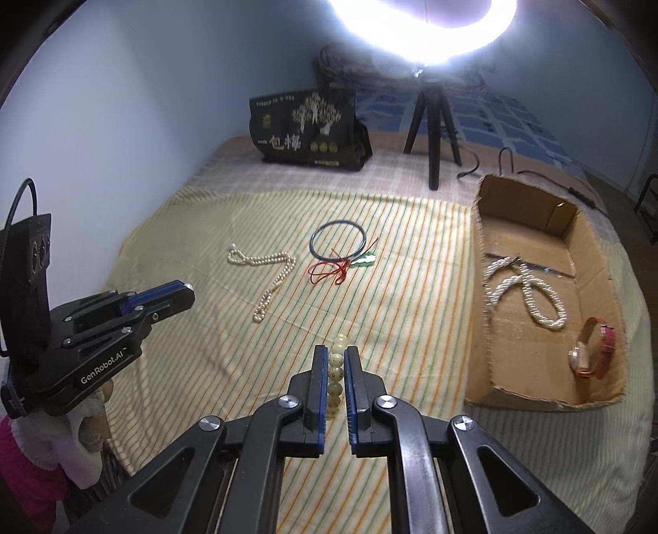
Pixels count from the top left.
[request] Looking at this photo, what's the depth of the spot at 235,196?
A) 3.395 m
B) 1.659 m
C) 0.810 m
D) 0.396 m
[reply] D) 0.396 m
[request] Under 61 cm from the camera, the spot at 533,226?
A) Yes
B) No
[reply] A) Yes
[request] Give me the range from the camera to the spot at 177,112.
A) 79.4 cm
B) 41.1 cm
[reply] B) 41.1 cm
